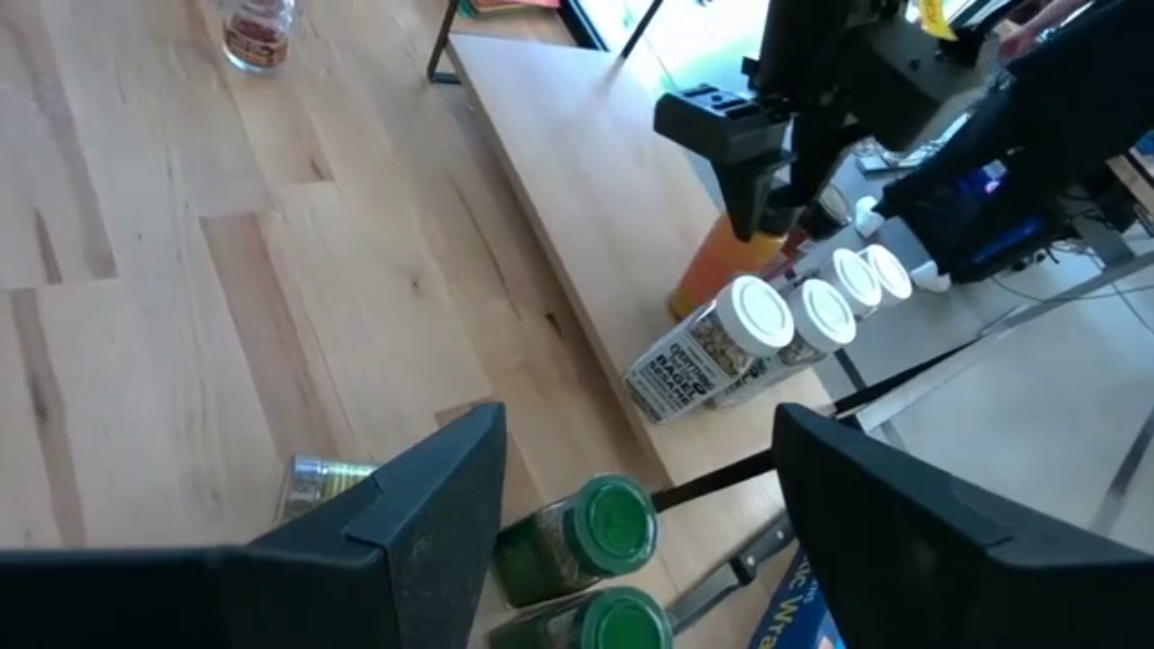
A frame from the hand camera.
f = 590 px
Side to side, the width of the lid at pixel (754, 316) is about 43 millimetres.
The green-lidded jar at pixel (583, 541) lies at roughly 251 millimetres from the camera.
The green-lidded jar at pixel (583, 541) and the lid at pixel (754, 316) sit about 147 millimetres from each other.
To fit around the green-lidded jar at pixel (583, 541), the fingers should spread 37 millimetres.
